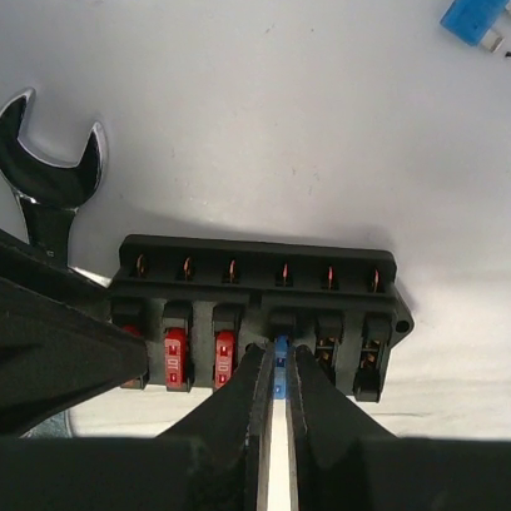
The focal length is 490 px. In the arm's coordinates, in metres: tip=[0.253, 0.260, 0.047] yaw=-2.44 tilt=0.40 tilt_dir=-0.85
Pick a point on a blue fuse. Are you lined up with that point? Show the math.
Blue fuse: at (470, 19)
Going straight down, the gripper lands at: (271, 337)
Gap right in the image ≈ 0.056 m
Gap up in the image ≈ 0.091 m
Image right, in the arm's axes = (cos(yaw), sin(yaw)) = (cos(-2.44), sin(-2.44)) = (-0.764, -0.645)
Image up, in the arm's axes = (-sin(yaw), cos(yaw)) = (0.645, -0.764)
Move = gap right × image right + gap up × image up = 0.056 × (-0.764, -0.645) + 0.091 × (0.645, -0.764) = (0.016, -0.106) m
New position = tip + move = (0.253, 0.260) + (0.016, -0.106) = (0.269, 0.154) m
Distance to move = √(0.016² + (-0.106)²) = 0.107 m
Lined up (within 0.02 m)? 0.107 ≥ 0.02, so no
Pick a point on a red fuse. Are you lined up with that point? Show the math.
Red fuse: at (175, 342)
Going straight down, the gripper lands at: (271, 337)
Gap right in the image ≈ -0.031 m
Gap up in the image ≈ 0.001 m
Image right, in the arm's axes = (cos(yaw), sin(yaw)) = (cos(-2.44), sin(-2.44)) = (-0.764, -0.645)
Image up, in the arm's axes = (-sin(yaw), cos(yaw)) = (0.645, -0.764)
Move = gap right × image right + gap up × image up = -0.031 × (-0.764, -0.645) + 0.001 × (0.645, -0.764) = (0.024, 0.019) m
New position = tip + move = (0.253, 0.260) + (0.024, 0.019) = (0.277, 0.279) m
Distance to move = √(0.024² + 0.019²) = 0.031 m
Lined up (within 0.02 m)? 0.031 ≥ 0.02, so no
